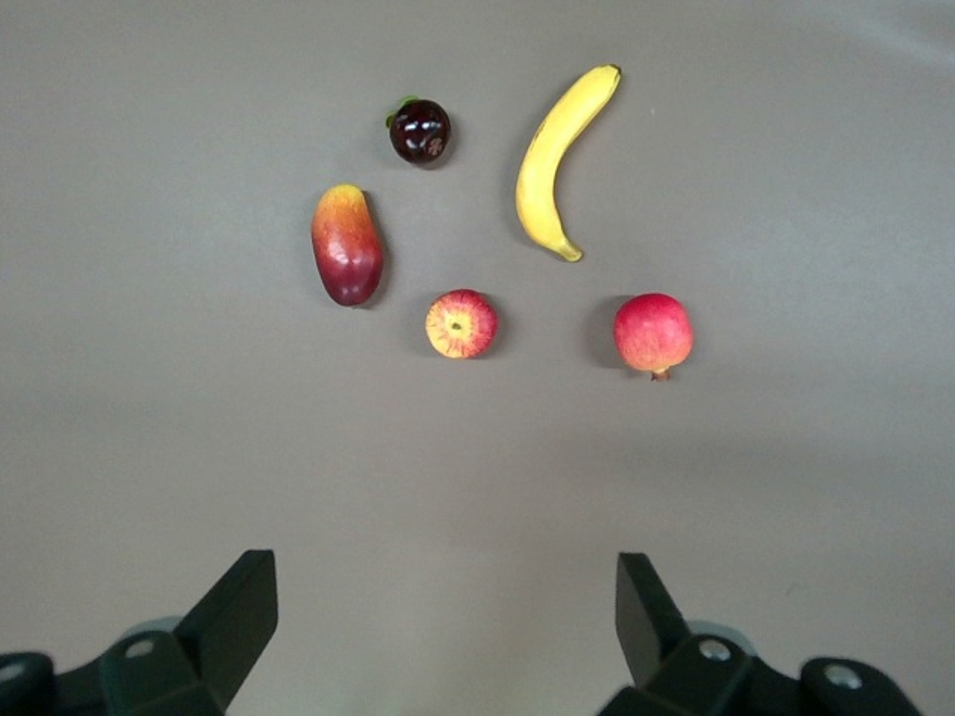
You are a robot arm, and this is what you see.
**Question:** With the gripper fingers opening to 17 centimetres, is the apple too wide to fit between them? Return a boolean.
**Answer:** False

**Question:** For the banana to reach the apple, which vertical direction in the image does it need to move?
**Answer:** Down.

